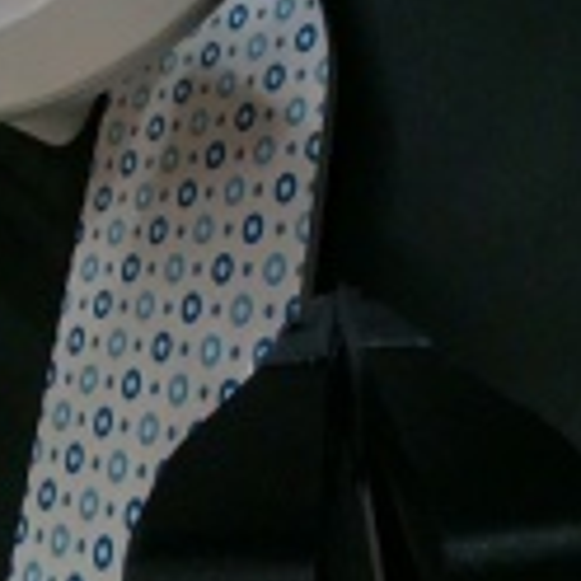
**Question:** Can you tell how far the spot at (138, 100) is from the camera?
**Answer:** approx. 30.8 cm

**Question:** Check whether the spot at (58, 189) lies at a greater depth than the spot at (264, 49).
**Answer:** yep

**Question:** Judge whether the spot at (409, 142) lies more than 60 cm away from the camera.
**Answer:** nope

